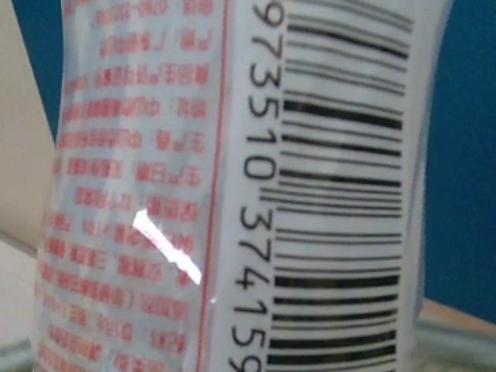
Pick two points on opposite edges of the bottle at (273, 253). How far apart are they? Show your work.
True size ≈ 4.5 cm
Edge pixels: (41, 241), (418, 261)
Size in pixels = √((418 − 41)² + (261 − 241)²) = 378 px
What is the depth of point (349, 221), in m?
0.06
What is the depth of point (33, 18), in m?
0.38
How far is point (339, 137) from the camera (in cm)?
5.4
